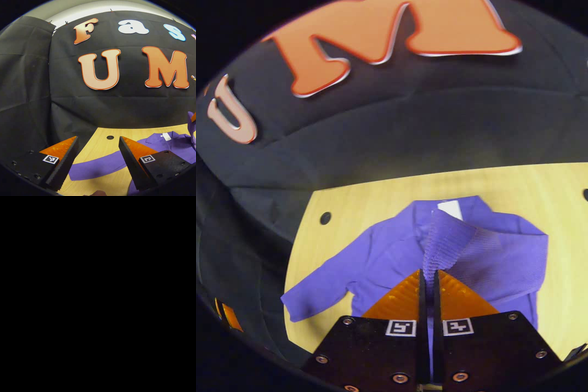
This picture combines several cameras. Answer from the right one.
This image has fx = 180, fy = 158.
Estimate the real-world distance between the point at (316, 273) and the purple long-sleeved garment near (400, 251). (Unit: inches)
10.3
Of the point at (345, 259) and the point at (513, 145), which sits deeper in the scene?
point at (345, 259)
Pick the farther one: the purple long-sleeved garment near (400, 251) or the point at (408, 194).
point at (408, 194)
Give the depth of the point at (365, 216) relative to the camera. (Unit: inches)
20.4
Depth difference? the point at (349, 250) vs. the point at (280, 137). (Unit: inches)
3.7
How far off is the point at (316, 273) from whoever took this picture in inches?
16.5
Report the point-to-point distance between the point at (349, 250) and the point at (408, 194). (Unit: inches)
9.7
